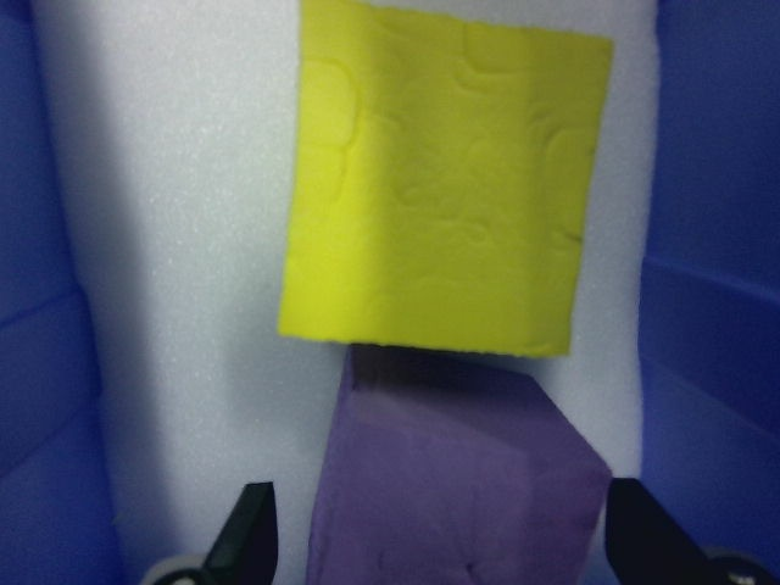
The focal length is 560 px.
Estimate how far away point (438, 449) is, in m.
0.12
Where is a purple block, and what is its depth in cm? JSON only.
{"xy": [458, 480], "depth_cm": 11.9}
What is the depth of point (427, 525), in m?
0.12
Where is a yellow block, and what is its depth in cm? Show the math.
Pixel: (447, 131)
Endpoints: (297, 167), (588, 189)
Size in pixels = sqrt((588 - 297)^2 + (189 - 167)^2) = 292 px
Physical size ≈ 5.5 cm
Distance = focal length * physical size / size in pixels = 560 * 5.5 / 292 = 10.5 cm
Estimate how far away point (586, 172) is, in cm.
10.7
